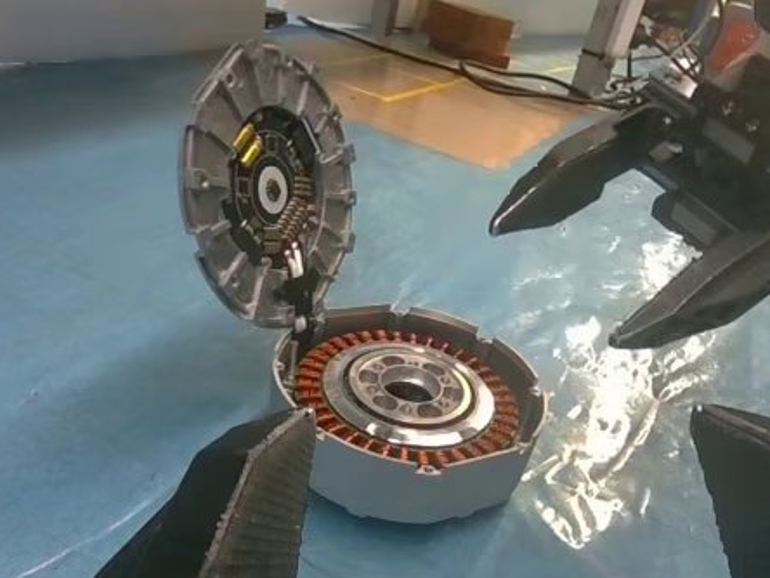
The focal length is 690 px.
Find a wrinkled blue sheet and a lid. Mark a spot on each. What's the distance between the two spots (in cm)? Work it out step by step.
Wrinkled blue sheet: at (58, 356), depth ≈ 25.2 cm
Lid: at (266, 157), depth ≈ 24.2 cm
Gap across the image ≈ 10.7 cm
Depth gap = 25.2 - 24.2 = 1.0 cm
Straight-line distance = sqrt(gap across the image^2 + depth gap^2) = sqrt(10.7^2 + 1.0^2) = 10.7 cm
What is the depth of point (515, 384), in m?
0.252
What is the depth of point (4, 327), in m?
0.260
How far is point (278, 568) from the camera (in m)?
0.087
